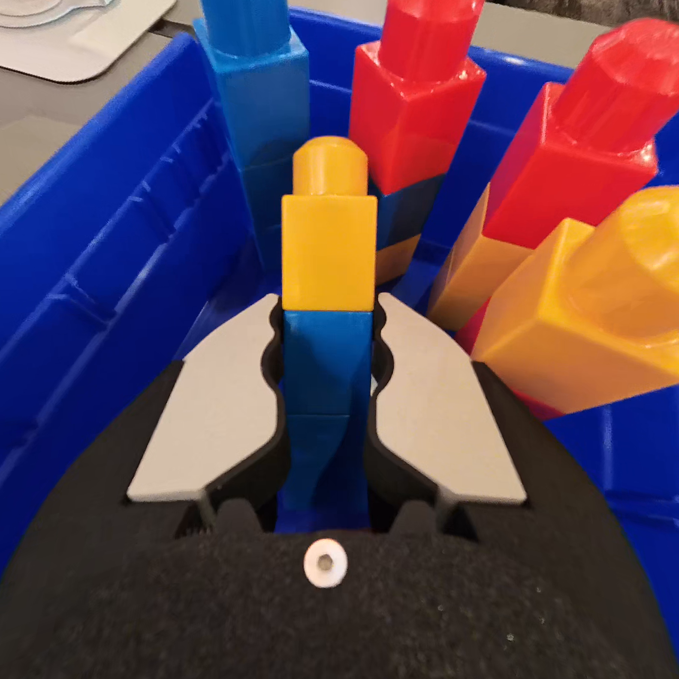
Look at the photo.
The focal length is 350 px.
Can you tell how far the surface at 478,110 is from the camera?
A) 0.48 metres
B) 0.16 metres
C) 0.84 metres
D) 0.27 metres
B
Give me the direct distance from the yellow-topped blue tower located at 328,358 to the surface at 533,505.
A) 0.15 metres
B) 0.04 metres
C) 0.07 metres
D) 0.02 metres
C
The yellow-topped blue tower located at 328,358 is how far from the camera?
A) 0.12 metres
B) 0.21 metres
A
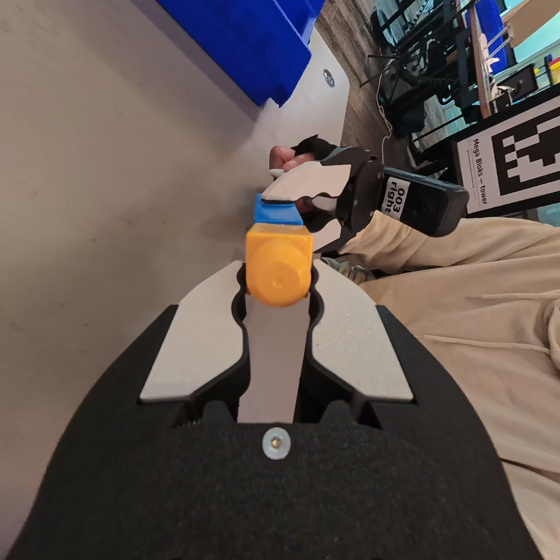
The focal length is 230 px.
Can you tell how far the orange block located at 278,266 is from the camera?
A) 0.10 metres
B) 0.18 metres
A
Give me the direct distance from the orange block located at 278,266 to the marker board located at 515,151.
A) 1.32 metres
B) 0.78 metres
B
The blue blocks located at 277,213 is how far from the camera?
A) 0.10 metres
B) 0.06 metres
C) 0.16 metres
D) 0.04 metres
C
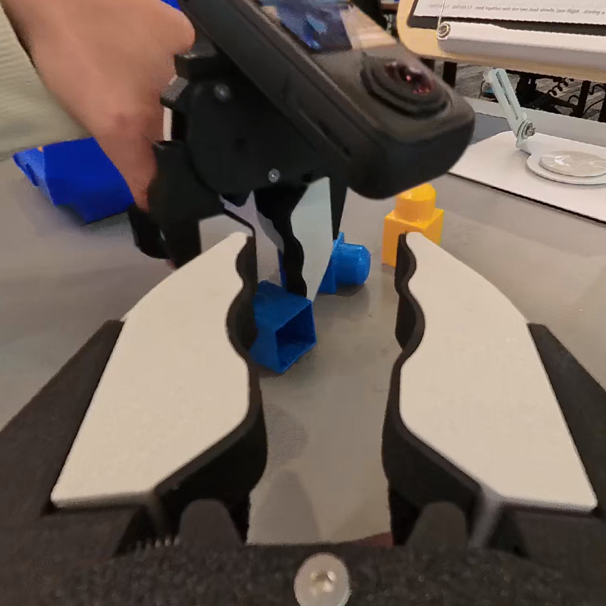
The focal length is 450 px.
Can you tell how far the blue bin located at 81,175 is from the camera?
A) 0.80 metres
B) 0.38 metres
B
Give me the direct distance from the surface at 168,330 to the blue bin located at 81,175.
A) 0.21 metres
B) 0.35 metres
B
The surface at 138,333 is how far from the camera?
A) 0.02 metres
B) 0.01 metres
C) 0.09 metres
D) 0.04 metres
C
